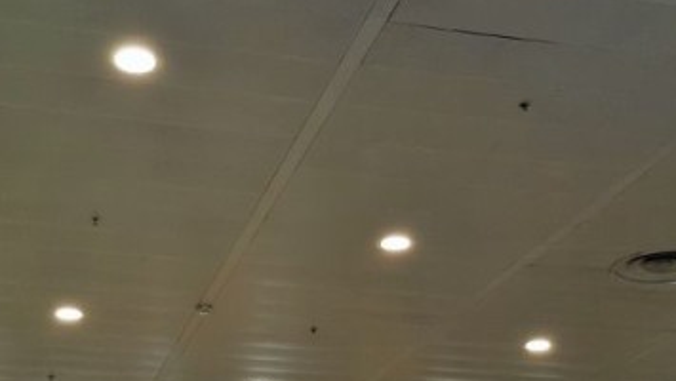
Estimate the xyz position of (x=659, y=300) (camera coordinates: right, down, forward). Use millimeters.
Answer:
(2236, 765, 7947)

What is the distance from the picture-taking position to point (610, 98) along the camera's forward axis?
17.0 ft

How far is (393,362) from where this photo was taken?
935 centimetres

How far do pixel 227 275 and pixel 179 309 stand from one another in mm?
808

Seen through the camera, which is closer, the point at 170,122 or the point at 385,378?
the point at 170,122

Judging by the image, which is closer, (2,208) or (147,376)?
(2,208)

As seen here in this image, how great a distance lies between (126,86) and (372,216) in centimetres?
193

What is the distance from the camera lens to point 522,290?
25.4ft

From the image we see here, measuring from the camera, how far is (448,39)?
4.69 metres

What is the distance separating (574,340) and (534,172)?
129 inches

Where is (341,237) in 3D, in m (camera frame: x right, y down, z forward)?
(0.02, 0.28, 6.75)

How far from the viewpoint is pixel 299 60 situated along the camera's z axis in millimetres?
4795

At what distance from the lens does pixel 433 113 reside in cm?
529

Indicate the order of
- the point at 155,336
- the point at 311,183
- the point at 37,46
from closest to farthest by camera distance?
the point at 37,46
the point at 311,183
the point at 155,336

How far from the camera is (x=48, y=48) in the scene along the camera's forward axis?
183 inches

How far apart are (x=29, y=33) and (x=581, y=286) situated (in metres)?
4.44

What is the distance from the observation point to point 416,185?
6050 millimetres

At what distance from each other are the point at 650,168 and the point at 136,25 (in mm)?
2807

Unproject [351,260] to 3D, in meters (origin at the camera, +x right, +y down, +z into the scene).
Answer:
(0.08, 0.44, 7.12)

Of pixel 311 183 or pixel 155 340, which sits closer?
pixel 311 183

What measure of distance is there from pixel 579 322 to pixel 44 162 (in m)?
4.43

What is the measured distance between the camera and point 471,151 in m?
5.69

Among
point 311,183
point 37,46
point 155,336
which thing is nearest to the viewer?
point 37,46
